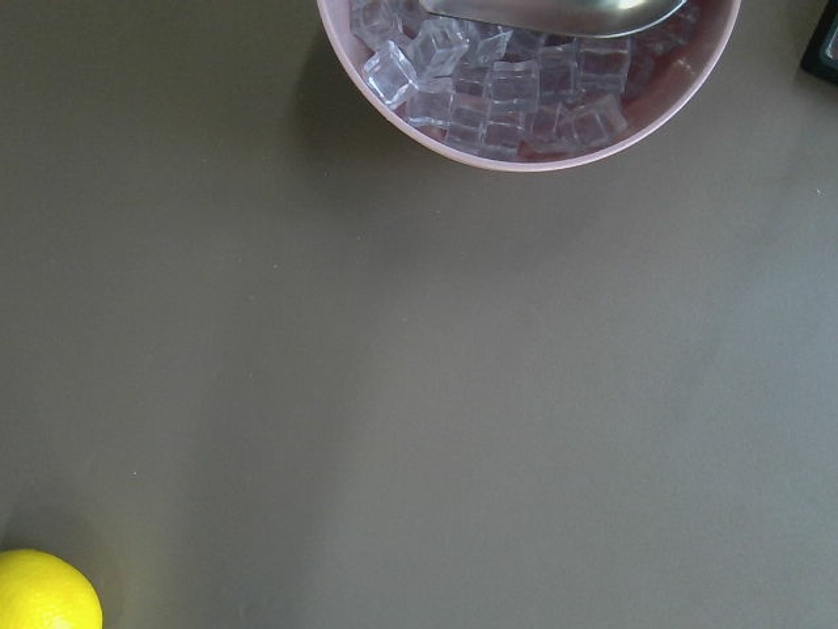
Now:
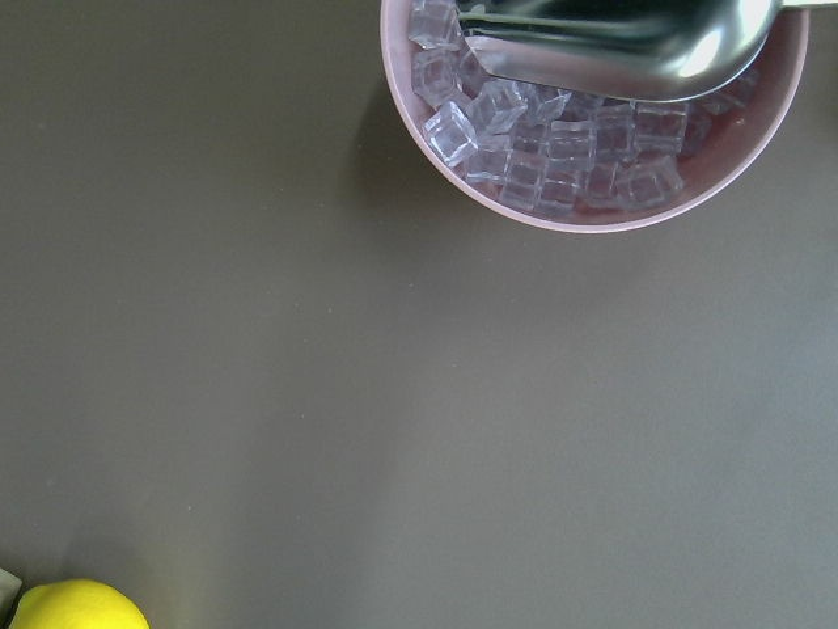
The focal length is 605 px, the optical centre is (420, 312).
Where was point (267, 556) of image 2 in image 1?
[218, 518]
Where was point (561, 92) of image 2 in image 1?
[502, 29]
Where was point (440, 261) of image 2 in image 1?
[388, 213]
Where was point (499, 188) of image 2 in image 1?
[443, 132]
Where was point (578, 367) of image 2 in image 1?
[528, 317]
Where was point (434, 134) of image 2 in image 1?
[372, 74]
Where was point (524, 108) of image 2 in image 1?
[465, 47]
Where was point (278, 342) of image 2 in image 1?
[222, 300]
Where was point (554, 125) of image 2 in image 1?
[496, 65]
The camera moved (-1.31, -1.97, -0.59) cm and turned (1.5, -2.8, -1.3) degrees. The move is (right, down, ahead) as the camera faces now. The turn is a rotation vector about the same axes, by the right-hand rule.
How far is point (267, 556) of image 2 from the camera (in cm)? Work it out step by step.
Match in image 1: (218, 518)
Lens distortion: small
Corrected for the turn = (218, 518) rotated by (-1.5, 2.8, 1.3) degrees = (244, 528)
Parallax in y = 528 - 556 = -28 px
Pixels from centre = 528 - 312 = 216 px
Depth = (focal length · move down - pixels from centre · move ahead) / parallax = (605 · (-1.97) - 216 · (-0.59)) / (-28) = (-1191.85 - (-127.44)) / (-28) = -1064.41 / (-28) = 38.0 cm
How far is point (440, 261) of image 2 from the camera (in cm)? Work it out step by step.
Match in image 1: (388, 213)
Lens distortion: small
Corrected for the turn = (388, 213) rotated by (-1.5, 2.8, 1.3) degrees = (420, 229)
Parallax in y = 229 - 261 = -32 px
Pixels from centre = 229 - 312 = -83 px
Depth = (focal length · move down - pixels from centre · move ahead) / parallax = (605 · (-1.97) - (-83) · (-0.59)) / (-32) = (-1191.85 - 48.97) / (-32) = -1240.82 / (-32) = 38.8 cm
